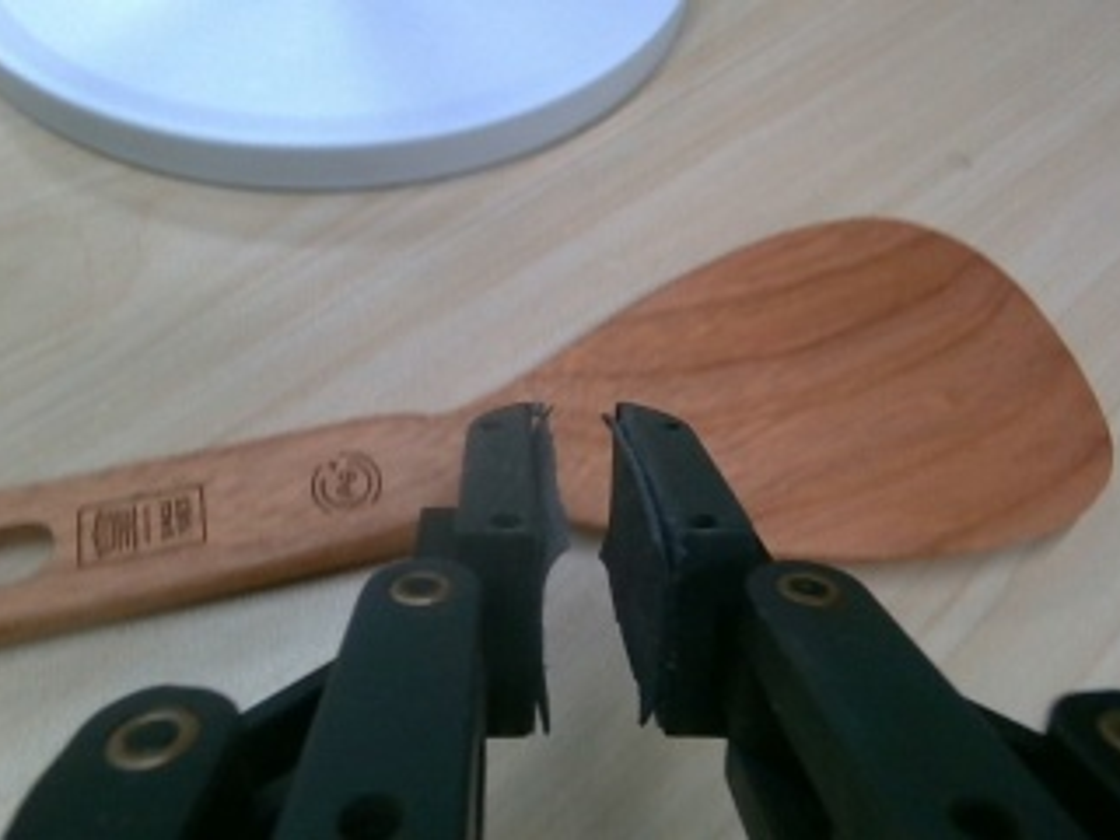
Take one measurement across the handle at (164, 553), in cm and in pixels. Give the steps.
Real size ≈ 2.4 cm
Endpoints: (145, 464), (175, 604)
Apparent size = √((175 − 145)² + (604 − 464)²) = 143 px
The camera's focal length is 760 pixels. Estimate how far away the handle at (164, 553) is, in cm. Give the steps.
Depth = focal length × real size / apparent size = 760 × 2.4 / 143 = 12.8 cm
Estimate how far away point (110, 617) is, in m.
0.120
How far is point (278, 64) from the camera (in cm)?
17.4
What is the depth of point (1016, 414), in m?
0.144
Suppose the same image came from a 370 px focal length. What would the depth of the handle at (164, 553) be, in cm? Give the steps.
Depth = focal length × real size / apparent size = 370 × 2.4 / 143 = 6.2 cm
